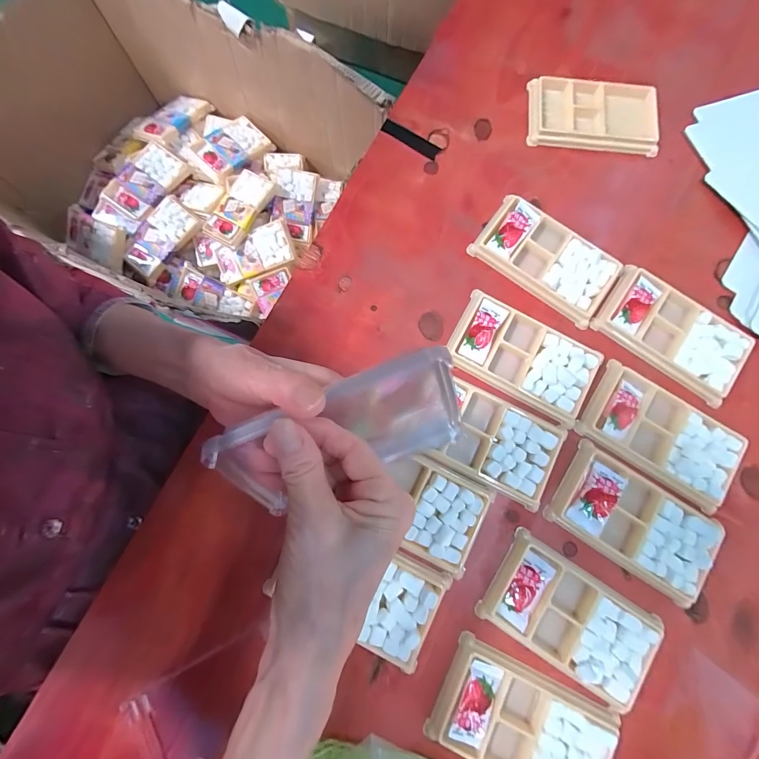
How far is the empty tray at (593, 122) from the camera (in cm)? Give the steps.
Edge pixels: (527, 110), (658, 122)
Physical span ~ 14.0 cm
Span in pixels = sqrt((658 - 527)**2 + (122 - 110)**2) = 132 px
Focal length ~ 340 px
Distance from the camera = focal length * physical span / span in pixels = 340 * 14.0 / 132 = 36.1 cm
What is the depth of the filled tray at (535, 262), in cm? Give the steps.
Edge pixels: (490, 220), (605, 298)
Physical span ~ 13.6 cm
Span in pixels = sqrt((605 - 490)**2 + (298 - 220)**2) = 139 px
Distance from the camera = focal length * physical span / span in pixels = 340 * 13.6 / 139 = 33.3 cm
